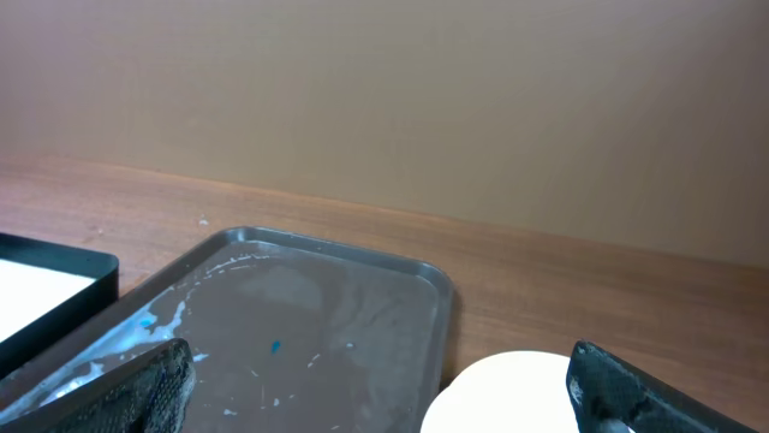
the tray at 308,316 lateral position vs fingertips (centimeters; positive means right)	-7
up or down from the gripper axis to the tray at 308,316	down
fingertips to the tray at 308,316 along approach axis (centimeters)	23
